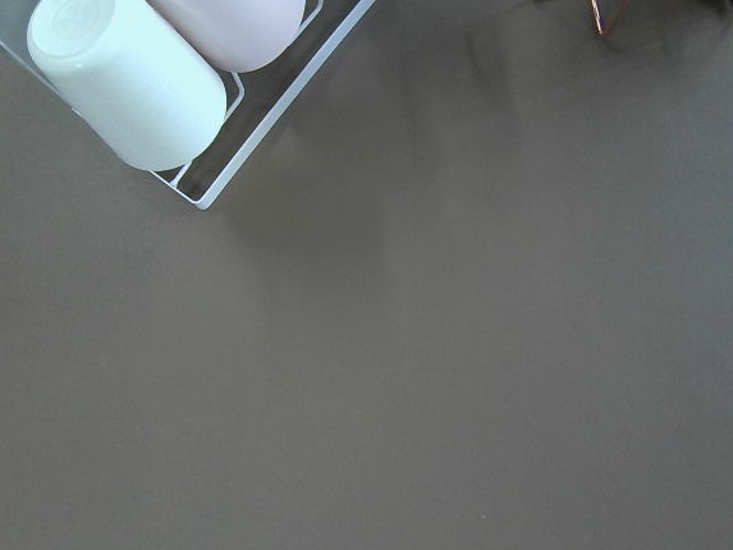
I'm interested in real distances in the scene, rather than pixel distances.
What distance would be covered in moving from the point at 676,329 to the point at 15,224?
0.459m

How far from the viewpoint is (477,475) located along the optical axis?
0.363m

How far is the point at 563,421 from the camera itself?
14.30 inches

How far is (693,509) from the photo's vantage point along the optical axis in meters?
0.345

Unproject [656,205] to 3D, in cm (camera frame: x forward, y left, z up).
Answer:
(38.3, -18.5, 4.4)

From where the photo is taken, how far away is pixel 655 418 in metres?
0.358

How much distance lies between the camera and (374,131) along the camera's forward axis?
1.367ft

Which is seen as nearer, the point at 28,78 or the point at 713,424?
the point at 713,424

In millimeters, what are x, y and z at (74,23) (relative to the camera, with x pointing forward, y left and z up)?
(274, 135, 116)

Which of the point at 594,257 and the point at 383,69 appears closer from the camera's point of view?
the point at 594,257

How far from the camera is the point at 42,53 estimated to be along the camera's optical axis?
274mm

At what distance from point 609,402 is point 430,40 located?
27.2 centimetres

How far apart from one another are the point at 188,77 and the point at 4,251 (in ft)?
0.751

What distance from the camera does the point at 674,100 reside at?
1.299 feet

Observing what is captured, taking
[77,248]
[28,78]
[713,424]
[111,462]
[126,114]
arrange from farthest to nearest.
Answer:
[28,78] → [77,248] → [111,462] → [713,424] → [126,114]

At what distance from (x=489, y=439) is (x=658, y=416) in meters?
0.101

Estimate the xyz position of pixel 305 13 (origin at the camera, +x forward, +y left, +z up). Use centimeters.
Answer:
(43.4, 4.4, 18.9)

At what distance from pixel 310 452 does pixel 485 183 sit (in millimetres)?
210

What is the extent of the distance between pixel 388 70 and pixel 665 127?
0.189 metres

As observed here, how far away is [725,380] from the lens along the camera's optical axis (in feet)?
1.172

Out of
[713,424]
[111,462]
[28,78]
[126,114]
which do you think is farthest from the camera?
[28,78]

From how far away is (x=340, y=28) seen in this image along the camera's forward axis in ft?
1.409
